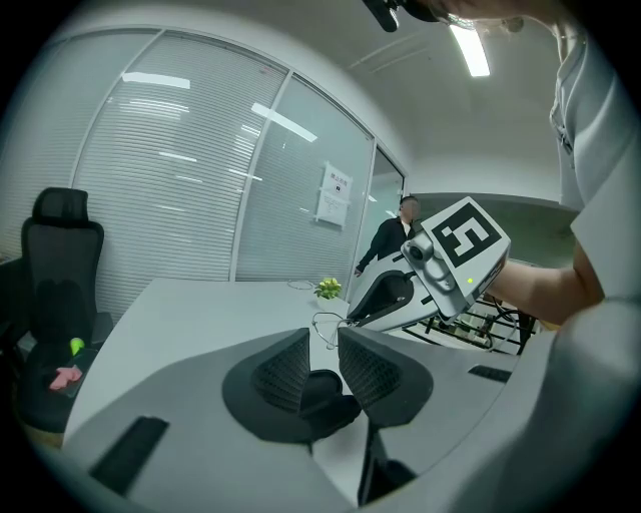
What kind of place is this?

An office with glass partitions

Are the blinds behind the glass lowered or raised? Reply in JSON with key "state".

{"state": "lowered"}

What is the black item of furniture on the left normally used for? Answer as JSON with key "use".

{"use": "sitting"}

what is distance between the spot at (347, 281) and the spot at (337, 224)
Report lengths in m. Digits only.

0.57

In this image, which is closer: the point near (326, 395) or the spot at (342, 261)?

point near (326, 395)

